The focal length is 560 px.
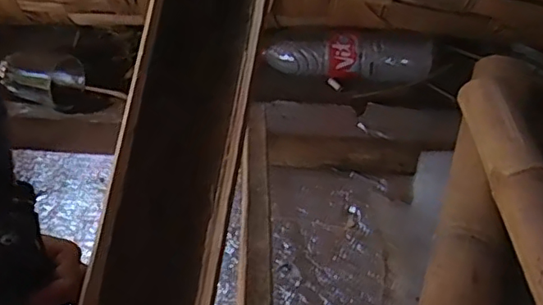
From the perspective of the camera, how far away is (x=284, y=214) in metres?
0.590

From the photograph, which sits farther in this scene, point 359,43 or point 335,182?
point 359,43

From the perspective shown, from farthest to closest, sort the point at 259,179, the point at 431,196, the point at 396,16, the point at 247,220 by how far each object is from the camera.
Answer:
the point at 396,16 > the point at 431,196 > the point at 259,179 > the point at 247,220

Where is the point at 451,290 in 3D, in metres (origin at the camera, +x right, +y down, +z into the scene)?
(0.149, 0.114, 0.463)

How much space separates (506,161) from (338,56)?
0.268 meters

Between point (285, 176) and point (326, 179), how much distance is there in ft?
0.148

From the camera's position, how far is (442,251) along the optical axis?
491mm

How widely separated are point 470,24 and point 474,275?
1.016 feet

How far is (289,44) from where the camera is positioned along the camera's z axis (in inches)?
27.45

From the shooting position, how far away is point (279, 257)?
22.08 inches

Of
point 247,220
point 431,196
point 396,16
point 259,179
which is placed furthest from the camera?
point 396,16

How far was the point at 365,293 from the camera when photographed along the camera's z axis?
1.744 ft

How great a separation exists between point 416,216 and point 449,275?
0.111 m

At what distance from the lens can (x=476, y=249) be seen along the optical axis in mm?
478

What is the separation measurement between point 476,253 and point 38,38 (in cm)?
69.8

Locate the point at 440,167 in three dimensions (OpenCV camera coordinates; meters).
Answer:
(0.179, 0.016, 0.593)

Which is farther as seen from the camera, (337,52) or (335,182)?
(337,52)

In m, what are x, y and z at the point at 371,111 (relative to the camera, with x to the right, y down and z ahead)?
(0.120, -0.050, 0.675)

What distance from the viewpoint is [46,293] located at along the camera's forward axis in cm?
27.4

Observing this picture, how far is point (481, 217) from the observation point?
50.4 cm

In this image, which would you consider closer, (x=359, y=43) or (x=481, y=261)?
(x=481, y=261)

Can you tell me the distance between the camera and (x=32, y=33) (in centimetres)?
84.5

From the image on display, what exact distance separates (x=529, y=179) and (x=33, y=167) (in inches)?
19.80
